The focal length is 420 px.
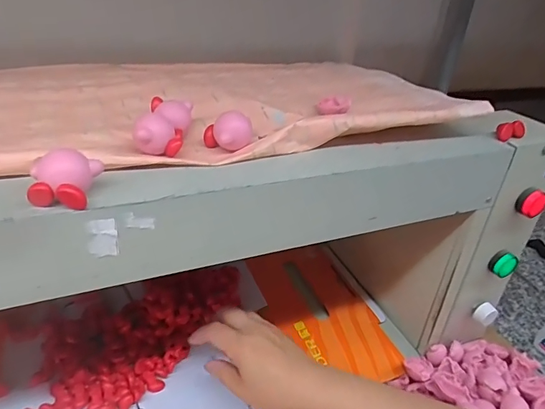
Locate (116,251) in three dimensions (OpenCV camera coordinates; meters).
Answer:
(-0.096, 0.029, 0.262)

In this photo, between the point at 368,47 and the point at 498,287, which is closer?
the point at 498,287

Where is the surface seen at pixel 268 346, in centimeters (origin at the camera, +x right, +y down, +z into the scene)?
(-0.3, 12.5, 37.3)

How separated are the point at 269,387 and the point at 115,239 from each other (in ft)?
0.627

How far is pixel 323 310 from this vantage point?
21.49 inches

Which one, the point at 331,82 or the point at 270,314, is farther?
the point at 270,314

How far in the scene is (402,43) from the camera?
1513mm

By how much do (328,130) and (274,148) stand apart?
45 millimetres

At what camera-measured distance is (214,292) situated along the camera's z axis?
1.792 ft

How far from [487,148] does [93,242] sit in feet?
1.047

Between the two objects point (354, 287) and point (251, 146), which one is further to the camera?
point (354, 287)

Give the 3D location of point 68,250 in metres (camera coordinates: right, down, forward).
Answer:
(-0.120, 0.027, 0.250)

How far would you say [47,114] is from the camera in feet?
1.147

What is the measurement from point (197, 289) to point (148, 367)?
0.123 meters

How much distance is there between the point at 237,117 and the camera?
0.310 m

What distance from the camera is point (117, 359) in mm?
454

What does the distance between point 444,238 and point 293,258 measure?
25.4 cm

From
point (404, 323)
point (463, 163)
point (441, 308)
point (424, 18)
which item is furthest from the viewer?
point (424, 18)

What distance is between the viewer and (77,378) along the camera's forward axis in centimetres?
42.3

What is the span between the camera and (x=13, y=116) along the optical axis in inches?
13.39

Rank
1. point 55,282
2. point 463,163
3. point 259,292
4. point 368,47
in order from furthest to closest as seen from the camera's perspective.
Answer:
point 368,47 → point 259,292 → point 463,163 → point 55,282

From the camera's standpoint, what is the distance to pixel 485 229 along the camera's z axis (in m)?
0.417

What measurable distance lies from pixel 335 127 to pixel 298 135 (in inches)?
1.17
